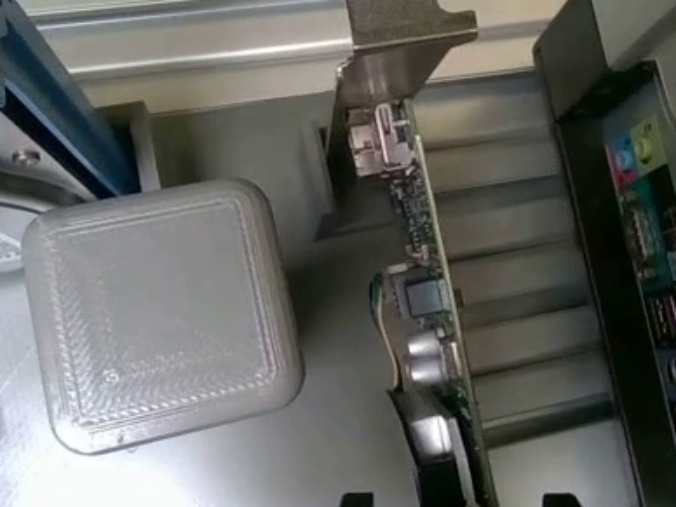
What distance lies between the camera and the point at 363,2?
0.325ft

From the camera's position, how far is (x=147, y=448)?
8.28 inches

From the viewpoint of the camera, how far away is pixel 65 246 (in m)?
0.081

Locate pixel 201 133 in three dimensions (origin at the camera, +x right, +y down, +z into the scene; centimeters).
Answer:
(-4.4, -3.9, 22.9)

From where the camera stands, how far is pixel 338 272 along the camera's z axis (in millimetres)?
223

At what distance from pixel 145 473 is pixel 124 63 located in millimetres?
132

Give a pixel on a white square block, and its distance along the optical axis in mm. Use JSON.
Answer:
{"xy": [166, 307], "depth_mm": 80}

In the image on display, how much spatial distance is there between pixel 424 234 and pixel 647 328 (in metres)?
0.110

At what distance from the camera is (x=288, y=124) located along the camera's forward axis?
0.233m

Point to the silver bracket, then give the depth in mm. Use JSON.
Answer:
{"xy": [401, 20], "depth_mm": 100}

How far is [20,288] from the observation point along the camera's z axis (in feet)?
0.701

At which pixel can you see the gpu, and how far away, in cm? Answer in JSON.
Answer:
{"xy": [436, 351], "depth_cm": 14.1}

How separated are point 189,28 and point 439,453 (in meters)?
0.171

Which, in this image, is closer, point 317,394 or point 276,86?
point 317,394

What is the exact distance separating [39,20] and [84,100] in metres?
0.107

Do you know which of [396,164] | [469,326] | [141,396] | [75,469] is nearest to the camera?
[141,396]

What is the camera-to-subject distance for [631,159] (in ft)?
0.676

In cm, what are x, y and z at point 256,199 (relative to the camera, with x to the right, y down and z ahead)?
(-0.9, -0.6, 8.3)

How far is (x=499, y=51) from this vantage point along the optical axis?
0.245 meters
